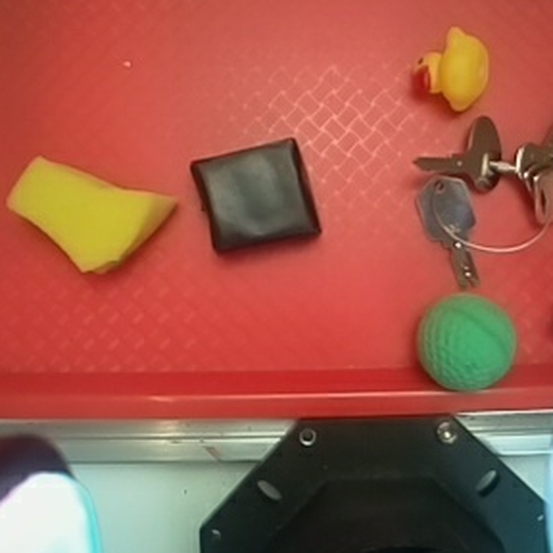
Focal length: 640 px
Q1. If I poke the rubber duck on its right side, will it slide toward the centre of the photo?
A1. yes

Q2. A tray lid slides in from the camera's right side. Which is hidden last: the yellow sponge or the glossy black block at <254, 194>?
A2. the yellow sponge

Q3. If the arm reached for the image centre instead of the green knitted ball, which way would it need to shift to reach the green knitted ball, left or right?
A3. right

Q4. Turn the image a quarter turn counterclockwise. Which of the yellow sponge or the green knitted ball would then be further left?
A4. the yellow sponge

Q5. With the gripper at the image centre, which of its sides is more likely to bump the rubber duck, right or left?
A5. right

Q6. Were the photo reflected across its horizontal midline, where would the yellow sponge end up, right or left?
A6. left

